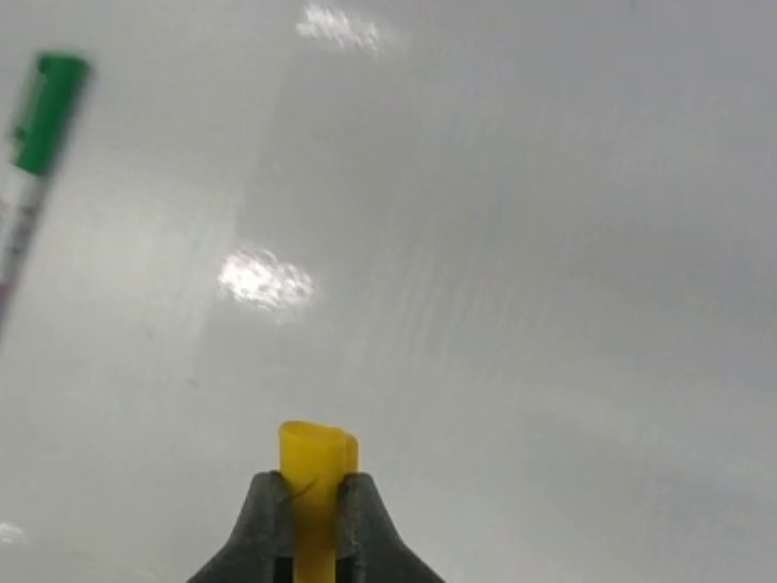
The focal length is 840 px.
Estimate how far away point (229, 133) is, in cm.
27.3
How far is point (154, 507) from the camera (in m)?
0.291
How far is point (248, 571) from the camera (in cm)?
9.8
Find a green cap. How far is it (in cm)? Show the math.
Position in the image: (56, 80)
Edge pixels: (26, 169), (65, 53)
Span in pixels = sqrt((65 - 26)**2 + (169 - 53)**2) = 122 px
Physical span ~ 4.0 cm
Distance from the camera = focal length * physical span / span in pixels = 840 * 4.0 / 122 = 27.5 cm
